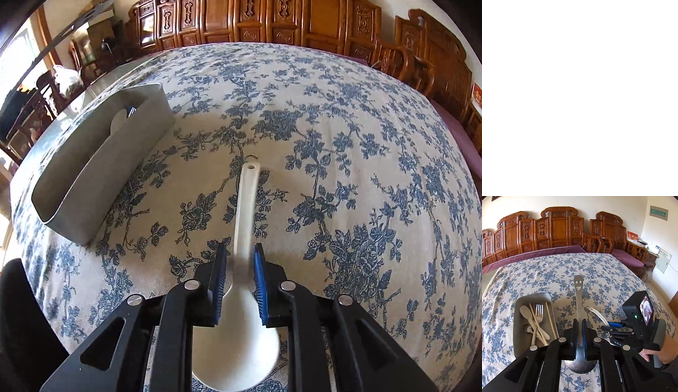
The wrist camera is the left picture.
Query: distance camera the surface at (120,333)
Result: From the lens, the surface at (120,333) is about 0.04 m away.
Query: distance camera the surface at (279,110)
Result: From the lens, the surface at (279,110) is about 0.22 m away.
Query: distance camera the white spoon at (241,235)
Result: From the lens, the white spoon at (241,235) is about 0.13 m away.
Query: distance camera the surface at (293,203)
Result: From the lens, the surface at (293,203) is about 0.15 m away.
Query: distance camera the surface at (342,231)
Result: From the lens, the surface at (342,231) is about 0.13 m away.
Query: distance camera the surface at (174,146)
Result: From the lens, the surface at (174,146) is about 0.20 m away.
